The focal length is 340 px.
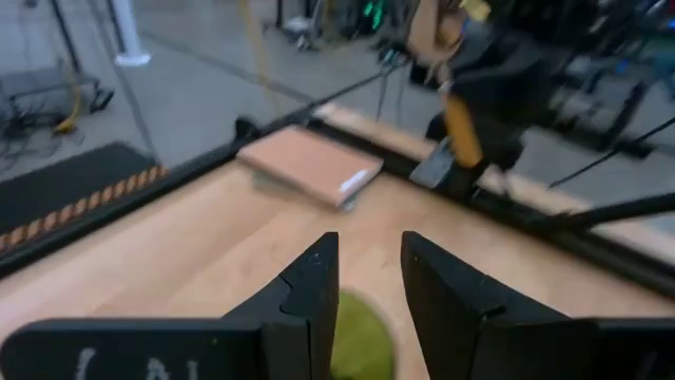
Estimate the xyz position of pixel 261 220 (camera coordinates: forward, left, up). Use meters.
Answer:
(0.510, 0.118, -0.040)

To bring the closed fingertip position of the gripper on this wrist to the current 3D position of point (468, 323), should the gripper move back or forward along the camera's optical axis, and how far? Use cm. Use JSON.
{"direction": "back", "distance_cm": 4.8}

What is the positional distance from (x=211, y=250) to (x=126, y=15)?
3.55m

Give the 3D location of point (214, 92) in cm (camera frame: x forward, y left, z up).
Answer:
(285.6, 105.5, 84.7)

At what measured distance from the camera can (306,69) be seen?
349.4 cm

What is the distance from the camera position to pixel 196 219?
0.50m

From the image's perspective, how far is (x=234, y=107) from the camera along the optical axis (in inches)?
105.48

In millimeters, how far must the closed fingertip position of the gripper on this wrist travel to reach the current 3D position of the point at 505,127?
200

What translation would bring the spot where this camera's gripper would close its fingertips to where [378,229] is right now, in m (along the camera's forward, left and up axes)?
(0.408, -0.047, -0.036)

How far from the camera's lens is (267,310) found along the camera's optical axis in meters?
0.06

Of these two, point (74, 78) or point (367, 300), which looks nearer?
point (367, 300)

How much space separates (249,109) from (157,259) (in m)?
2.40

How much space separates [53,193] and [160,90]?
4.630 feet

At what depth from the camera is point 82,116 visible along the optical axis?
2324 mm

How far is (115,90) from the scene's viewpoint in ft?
8.78

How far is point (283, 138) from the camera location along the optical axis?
669 millimetres

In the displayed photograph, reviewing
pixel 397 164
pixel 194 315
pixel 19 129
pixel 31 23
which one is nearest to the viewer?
pixel 194 315

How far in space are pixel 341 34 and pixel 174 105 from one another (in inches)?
105.90

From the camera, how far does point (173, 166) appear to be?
2.01 meters

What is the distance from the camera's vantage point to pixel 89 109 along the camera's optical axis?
2.37 m

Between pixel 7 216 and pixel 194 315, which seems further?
pixel 7 216

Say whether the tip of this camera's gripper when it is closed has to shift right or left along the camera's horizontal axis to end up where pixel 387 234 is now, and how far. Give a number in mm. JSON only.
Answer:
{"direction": "right", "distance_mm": 60}

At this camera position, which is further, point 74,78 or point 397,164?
point 74,78

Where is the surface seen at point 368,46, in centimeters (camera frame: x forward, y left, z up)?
(431.0, -35.7, 185.1)

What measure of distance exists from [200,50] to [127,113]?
1.55 m

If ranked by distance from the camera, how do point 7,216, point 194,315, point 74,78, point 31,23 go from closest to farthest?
point 194,315 < point 7,216 < point 74,78 < point 31,23

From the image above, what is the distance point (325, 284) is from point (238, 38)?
15.061ft
